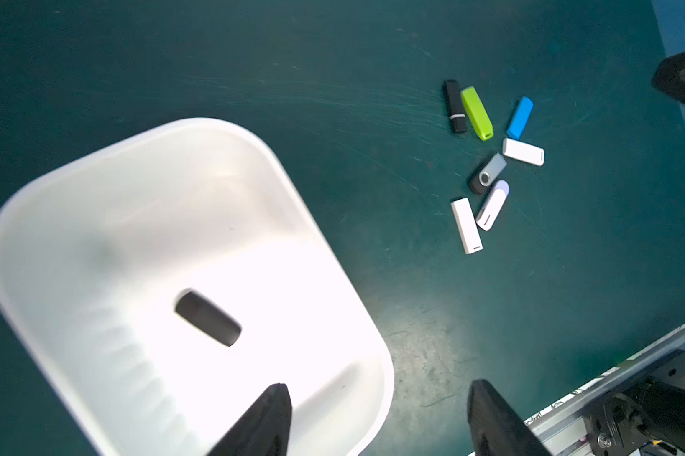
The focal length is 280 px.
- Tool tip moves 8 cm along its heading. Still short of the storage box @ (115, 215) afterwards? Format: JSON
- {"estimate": true}
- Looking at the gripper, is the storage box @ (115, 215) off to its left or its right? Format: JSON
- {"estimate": "left"}
